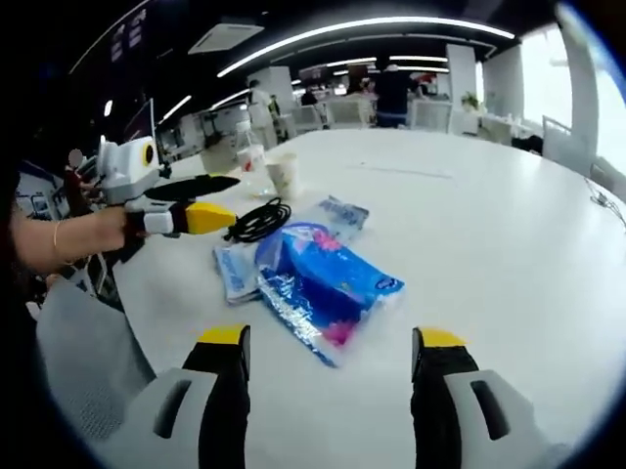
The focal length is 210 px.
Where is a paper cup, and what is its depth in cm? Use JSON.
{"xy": [281, 166], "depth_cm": 36.4}
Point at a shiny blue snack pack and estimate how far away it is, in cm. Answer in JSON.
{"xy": [323, 290], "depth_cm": 18.6}
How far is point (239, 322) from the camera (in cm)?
20.0
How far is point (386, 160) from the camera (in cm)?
51.9
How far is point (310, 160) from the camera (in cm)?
60.7
